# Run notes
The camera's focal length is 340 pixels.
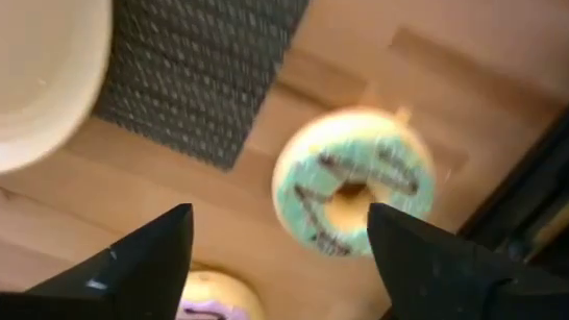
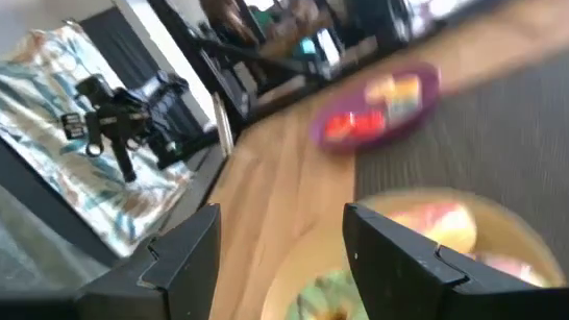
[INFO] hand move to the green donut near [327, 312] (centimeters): 4 right, 12 down and 9 forward
